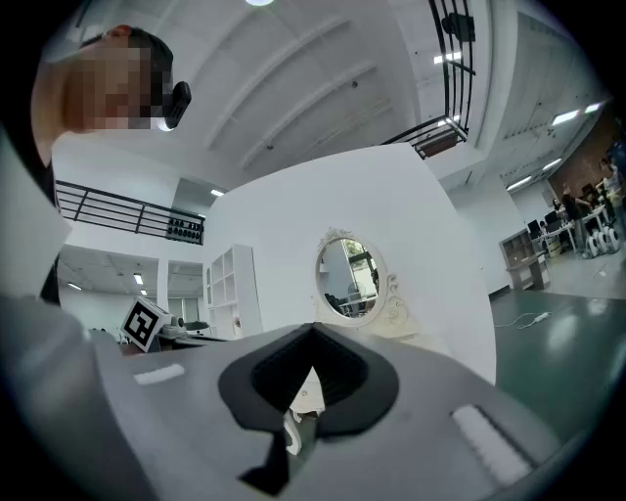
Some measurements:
Of the surface at [248, 234] and the surface at [362, 198], is the latter farther from the camera?
a: Yes
b: No
Answer: b
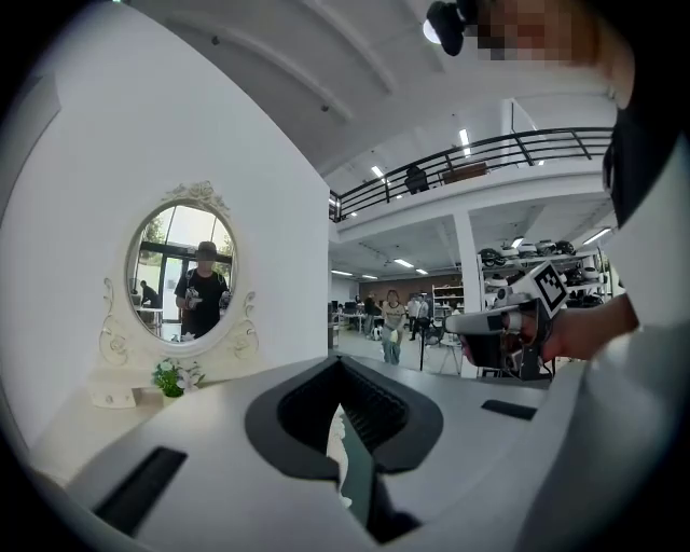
Of the surface at [225, 205] and the surface at [451, 326], is the latter farther from the camera?
a: Yes
b: No
Answer: b
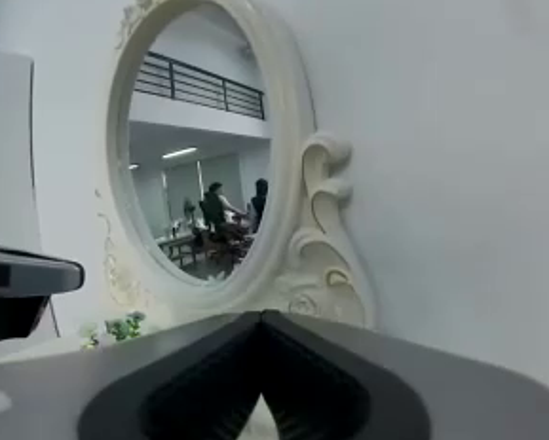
Of the surface at [276, 57] and the surface at [240, 253], is the latter farther from the camera?
a: Yes
b: No
Answer: a
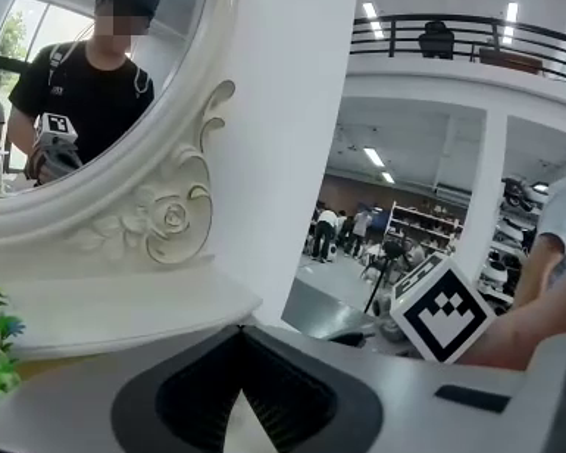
Of the surface at [385, 106] and the surface at [422, 103], is the latter farther from the camera?
a: No
b: Yes
Answer: a
